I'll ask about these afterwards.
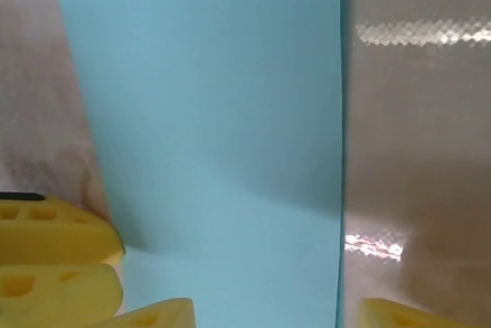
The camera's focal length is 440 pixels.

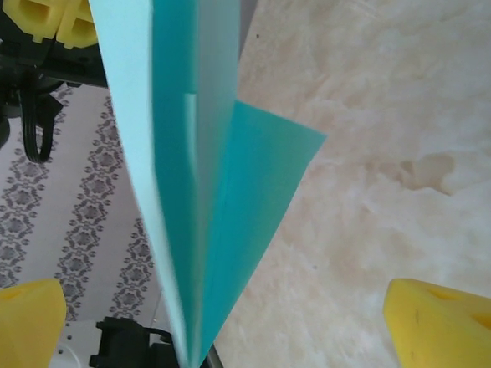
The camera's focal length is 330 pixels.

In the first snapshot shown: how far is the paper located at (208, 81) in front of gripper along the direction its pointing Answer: 4.2cm
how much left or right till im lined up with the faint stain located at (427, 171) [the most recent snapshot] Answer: right 13.6cm
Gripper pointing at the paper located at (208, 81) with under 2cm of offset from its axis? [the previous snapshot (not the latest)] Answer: no
